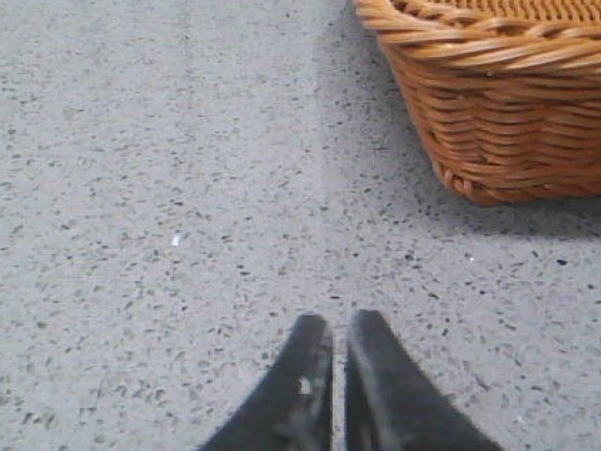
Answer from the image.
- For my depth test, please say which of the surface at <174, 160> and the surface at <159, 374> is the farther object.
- the surface at <174, 160>
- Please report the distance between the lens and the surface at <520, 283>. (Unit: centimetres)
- 19.5 centimetres
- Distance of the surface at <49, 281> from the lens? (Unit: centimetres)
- 19.5 centimetres
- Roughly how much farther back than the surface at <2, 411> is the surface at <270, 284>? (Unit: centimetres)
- 3.3 centimetres
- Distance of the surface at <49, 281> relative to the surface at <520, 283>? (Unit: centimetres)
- 12.9 centimetres
